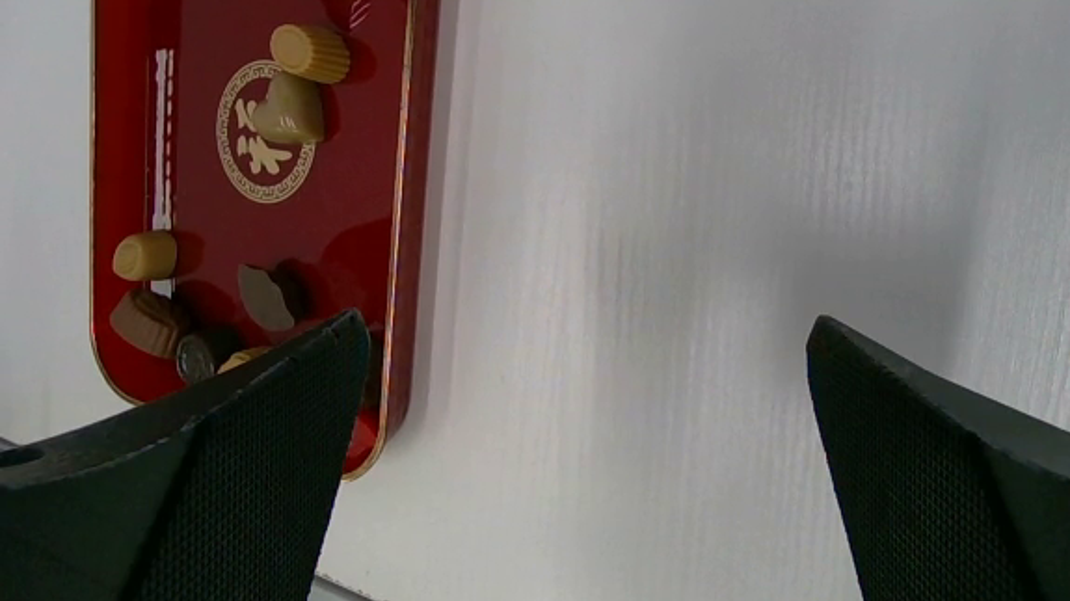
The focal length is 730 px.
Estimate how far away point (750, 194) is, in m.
0.204
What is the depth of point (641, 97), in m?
0.216
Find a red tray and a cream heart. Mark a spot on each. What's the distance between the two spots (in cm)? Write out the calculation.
Red tray: at (183, 21), depth ≈ 29.7 cm
Cream heart: at (287, 118), depth ≈ 26.1 cm
Offset in the image plane ≈ 7.5 cm
Depth offset = 29.7 − 26.1 = 3.6 cm
Distance = √(offset in the image plane² + depth offset²) = √(7.5² + 3.6²) = 8.3 cm
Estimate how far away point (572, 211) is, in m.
0.229
